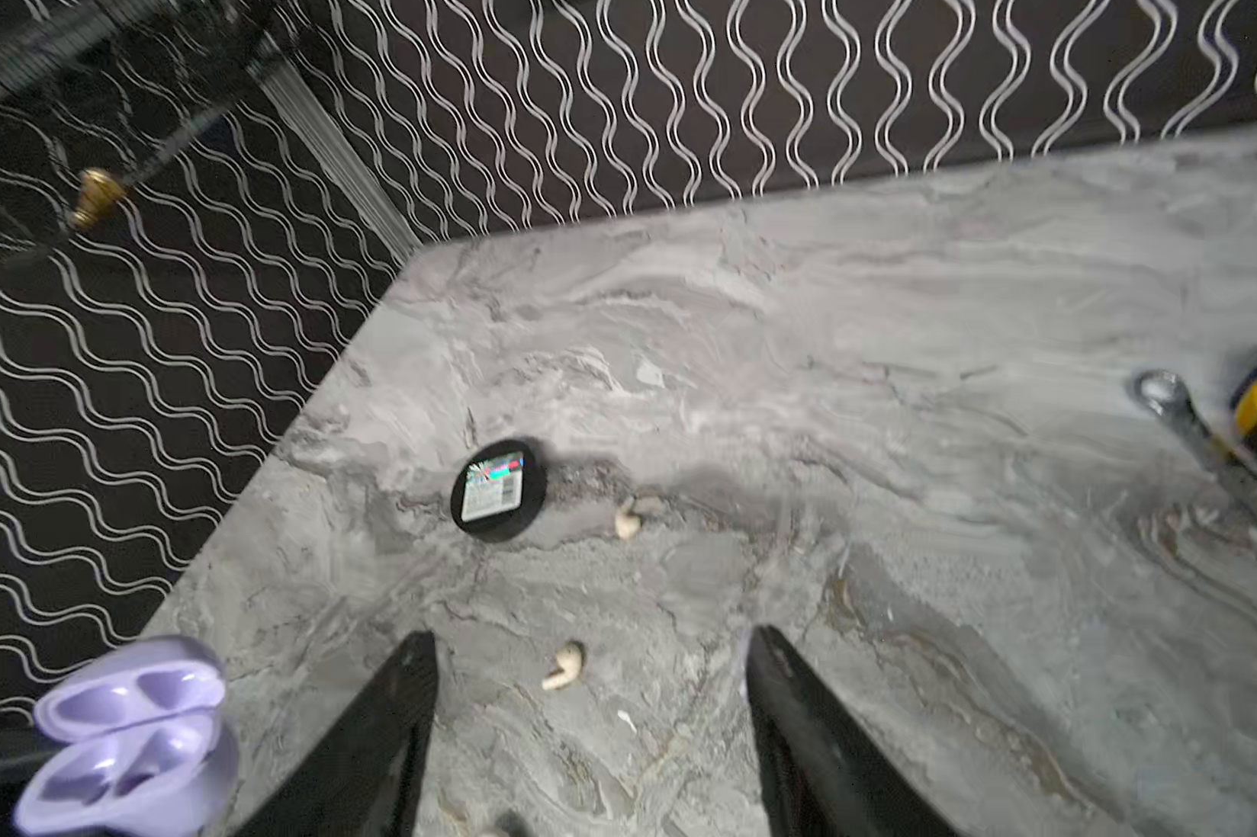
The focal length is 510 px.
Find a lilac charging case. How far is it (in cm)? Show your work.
Location: (142, 777)
Edges: (47, 734), (233, 738)
Size in pixels = √((233 - 47)² + (738 - 734)²) = 186 px
Real size ≈ 5.2 cm
Depth = focal length × real size / size in pixels = 510 × 5.2 / 186 = 14.3 cm
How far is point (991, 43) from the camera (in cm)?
42.9
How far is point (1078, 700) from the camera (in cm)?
23.7
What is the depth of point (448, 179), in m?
0.738
